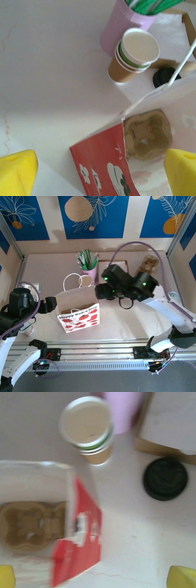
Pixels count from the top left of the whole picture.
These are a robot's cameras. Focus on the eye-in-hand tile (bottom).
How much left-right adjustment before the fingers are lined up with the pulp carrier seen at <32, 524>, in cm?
12.9 cm left.

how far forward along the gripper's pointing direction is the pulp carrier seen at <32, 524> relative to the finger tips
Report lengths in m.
0.285 m.

